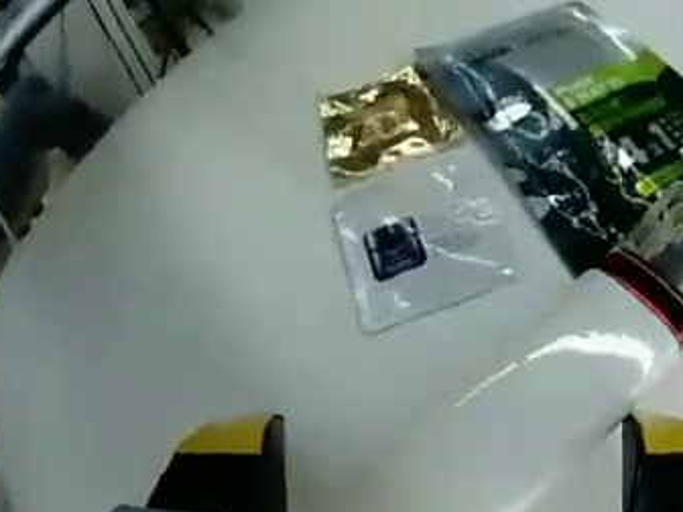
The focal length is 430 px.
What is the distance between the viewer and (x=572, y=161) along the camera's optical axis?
0.525ft

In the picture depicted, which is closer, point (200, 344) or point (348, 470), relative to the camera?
point (348, 470)

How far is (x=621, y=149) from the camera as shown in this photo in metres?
0.153

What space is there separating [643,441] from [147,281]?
224 mm

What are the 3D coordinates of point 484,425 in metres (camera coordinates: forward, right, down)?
(0.132, 0.046, 0.058)

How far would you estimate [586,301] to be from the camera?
0.132 metres

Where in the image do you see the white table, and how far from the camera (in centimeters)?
(216, 208), 22.0 centimeters

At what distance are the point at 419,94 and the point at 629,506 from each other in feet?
0.652

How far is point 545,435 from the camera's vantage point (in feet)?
0.404

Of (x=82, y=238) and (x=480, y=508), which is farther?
(x=82, y=238)

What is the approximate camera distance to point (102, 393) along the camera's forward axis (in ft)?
0.645

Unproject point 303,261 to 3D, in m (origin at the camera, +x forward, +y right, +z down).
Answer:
(0.186, -0.016, 0.002)

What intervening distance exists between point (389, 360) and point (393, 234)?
52 mm

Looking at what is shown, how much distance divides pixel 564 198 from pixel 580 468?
10.5 cm

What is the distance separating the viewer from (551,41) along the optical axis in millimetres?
195

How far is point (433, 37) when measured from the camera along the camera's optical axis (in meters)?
0.226

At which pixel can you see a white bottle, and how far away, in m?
[511,431], 0.128 m

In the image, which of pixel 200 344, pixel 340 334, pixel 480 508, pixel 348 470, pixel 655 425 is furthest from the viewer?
pixel 200 344

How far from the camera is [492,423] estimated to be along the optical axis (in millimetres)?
132
